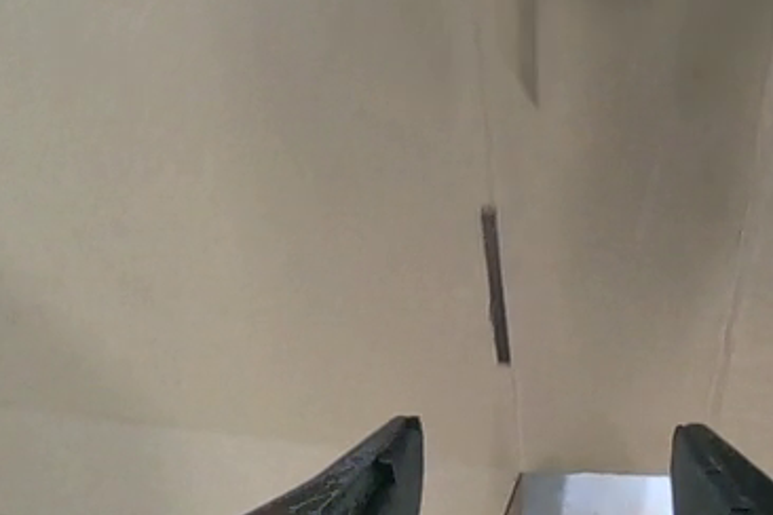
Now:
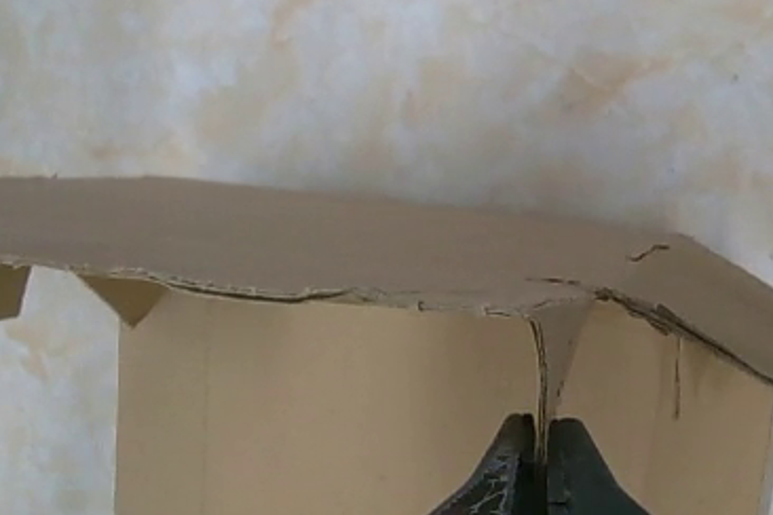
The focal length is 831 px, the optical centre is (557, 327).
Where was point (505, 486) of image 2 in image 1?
on the gripper
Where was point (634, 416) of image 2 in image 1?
[419, 376]
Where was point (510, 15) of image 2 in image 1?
out of view
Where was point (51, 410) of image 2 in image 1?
out of view
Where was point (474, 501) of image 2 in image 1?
on the gripper
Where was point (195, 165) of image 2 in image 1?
out of view
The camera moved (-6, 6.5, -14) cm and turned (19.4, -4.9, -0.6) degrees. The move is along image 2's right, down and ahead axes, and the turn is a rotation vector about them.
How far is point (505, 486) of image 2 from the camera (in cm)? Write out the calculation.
Same point in image 1: it moves with the camera, so can't triangulate
Estimated depth ≈ 10.5 cm
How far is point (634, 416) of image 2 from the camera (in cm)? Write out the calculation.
Same point in image 1: (419, 376)
Lens distortion: small
Without the rotation = (419, 376) rotated by (-19.4, 4.9, 0.6) degrees = (482, 673)
Parallax in y = 673 - 416 = 257 px
Pixels from centre = 673 - 327 = 346 px
Depth = (focal length × move down - pixels from centre × move ahead) / parallax = (831 × 6.5 - 346 × (-14)) / 257 = (5401.5 - (-4844)) / 257 = 10245.5 / 257 = 39.9 cm
